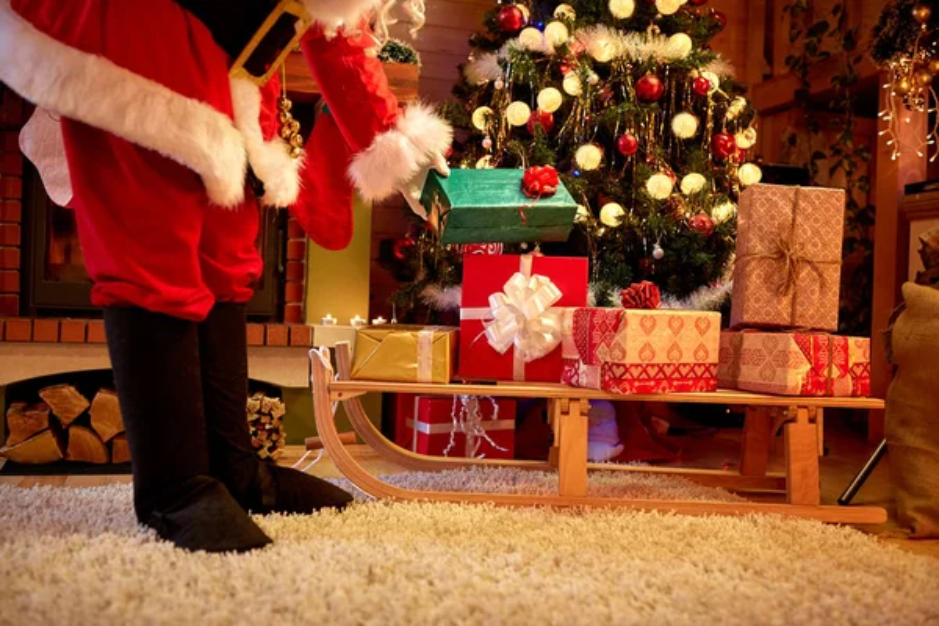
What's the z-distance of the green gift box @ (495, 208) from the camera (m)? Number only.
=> 2.45
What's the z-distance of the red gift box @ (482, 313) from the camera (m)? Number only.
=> 2.64
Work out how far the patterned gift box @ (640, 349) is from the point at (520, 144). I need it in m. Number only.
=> 1.14
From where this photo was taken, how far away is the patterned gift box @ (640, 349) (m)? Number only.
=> 2.48
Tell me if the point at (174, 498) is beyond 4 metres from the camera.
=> No
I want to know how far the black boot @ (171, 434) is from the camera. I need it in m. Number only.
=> 2.12
